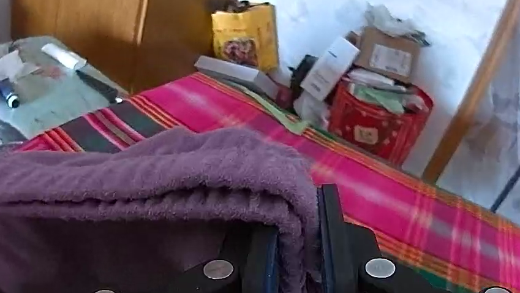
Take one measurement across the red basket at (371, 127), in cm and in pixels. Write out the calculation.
Actual size ≈ 30.3 cm
Edge pixels: (336, 92), (420, 133)
Apparent size = √((420 − 336)² + (133 − 92)²) = 93 px
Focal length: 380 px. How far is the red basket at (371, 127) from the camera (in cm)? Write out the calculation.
Distance from the camera = focal length × actual size / apparent size = 380 × 30.3 / 93 = 123.8 cm
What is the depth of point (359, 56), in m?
1.231
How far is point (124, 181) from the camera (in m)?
0.093
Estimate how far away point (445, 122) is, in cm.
132.6
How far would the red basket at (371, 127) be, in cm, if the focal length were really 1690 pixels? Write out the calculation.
Distance from the camera = focal length × actual size / apparent size = 1690 × 30.3 / 93 = 550.6 cm
